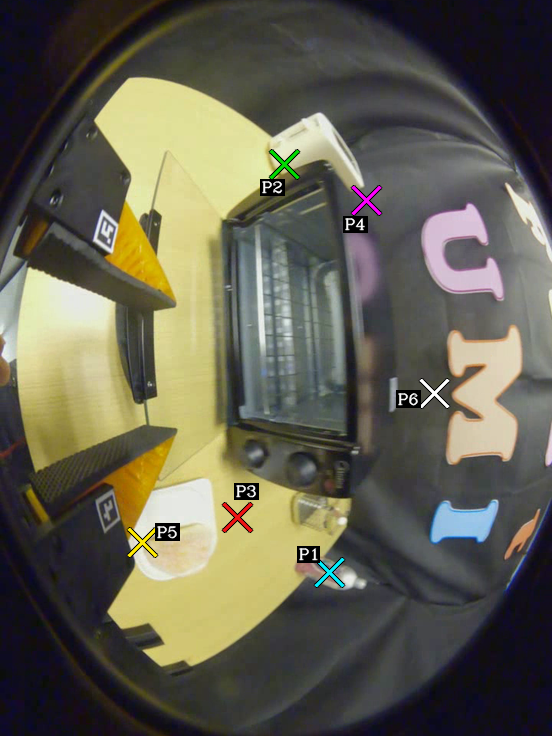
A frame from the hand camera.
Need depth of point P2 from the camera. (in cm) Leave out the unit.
39.3
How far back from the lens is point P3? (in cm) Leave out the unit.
32.4
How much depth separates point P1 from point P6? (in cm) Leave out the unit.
11.6
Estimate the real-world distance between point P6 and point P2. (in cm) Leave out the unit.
66.7
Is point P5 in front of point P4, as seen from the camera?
yep
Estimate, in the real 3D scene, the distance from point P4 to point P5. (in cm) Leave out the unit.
98.2
